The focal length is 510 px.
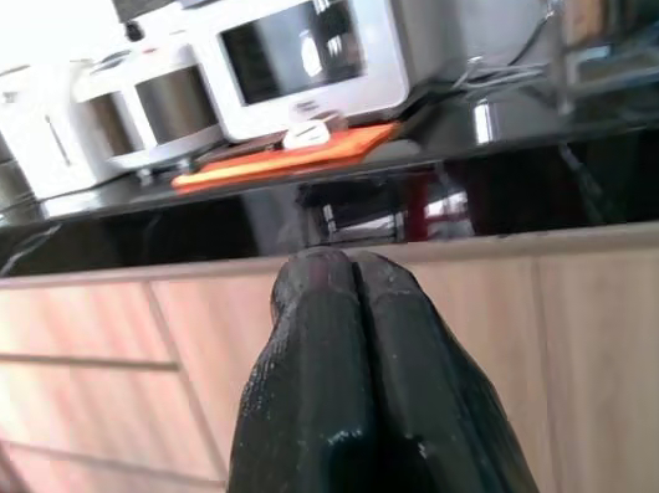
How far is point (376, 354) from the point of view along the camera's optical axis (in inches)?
2.61

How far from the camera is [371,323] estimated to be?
0.231 ft

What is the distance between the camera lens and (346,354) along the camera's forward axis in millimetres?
64

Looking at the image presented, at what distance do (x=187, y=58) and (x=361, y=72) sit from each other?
0.307 meters

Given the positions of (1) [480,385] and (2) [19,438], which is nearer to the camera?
(1) [480,385]

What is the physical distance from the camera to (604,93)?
20.13 inches

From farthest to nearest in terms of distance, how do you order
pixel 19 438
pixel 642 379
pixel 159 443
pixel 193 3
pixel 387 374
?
pixel 19 438, pixel 159 443, pixel 193 3, pixel 642 379, pixel 387 374

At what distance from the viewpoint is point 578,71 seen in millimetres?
513

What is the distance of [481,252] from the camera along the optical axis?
20.87 inches

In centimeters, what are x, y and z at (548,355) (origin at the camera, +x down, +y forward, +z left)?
(11.3, 54.9, -22.7)

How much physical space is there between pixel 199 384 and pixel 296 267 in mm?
782

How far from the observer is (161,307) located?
0.774m

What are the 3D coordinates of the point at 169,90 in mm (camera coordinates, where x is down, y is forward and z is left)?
(-255, 834, 260)

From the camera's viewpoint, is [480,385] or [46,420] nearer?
[480,385]

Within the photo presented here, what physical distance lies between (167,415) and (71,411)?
0.869ft

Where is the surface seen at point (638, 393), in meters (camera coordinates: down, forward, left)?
(0.145, 0.526, -0.304)

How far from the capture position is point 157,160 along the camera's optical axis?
871 millimetres

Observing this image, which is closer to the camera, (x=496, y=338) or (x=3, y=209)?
(x=496, y=338)

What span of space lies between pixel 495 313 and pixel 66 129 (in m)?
0.814

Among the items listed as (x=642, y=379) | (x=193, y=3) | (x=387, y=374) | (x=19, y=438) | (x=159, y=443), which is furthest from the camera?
(x=19, y=438)

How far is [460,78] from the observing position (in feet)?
2.929

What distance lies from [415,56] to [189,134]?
0.388 meters

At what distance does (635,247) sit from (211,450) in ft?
2.323
